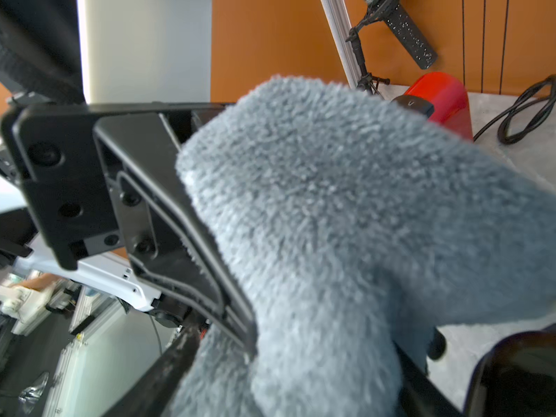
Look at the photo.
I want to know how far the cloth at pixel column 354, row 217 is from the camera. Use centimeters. ~4.8cm
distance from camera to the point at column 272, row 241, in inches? ~1.9in
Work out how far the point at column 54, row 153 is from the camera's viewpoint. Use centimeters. ~8.0cm
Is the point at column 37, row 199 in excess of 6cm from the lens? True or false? true
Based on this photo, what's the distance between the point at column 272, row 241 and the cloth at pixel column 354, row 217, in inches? ~0.7in
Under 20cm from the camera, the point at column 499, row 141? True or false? false
